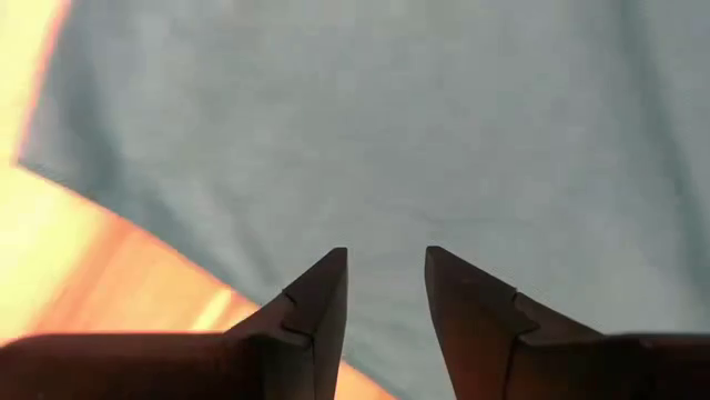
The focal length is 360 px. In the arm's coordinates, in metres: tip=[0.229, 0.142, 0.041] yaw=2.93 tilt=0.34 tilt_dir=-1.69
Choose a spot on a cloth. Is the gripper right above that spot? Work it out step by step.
Cloth: pixel (286, 128)
Spot straight below the gripper: (385, 247)
Gap right in the picture ≈ -0.042 m
Gap up in the picture ≈ 0.050 m
Picture right, in the arm's axes = (cos(yaw), sin(yaw)) = (cos(2.93), sin(2.93)) = (-0.978, 0.210)
Picture up, in the arm's axes = (-sin(yaw), cos(yaw)) = (-0.210, -0.978)
Move = gap right × picture right + gap up × picture up = -0.042 × (-0.978, 0.210) + 0.050 × (-0.210, -0.978) = (0.031, -0.058) m
New position = tip + move = (0.229, 0.142) + (0.031, -0.058) = (0.260, 0.084) m
Length of the move = √(0.031² + (-0.058)²) = 0.066 m
Lined up (within 0.02 m)? 0.066 ≥ 0.02, so no
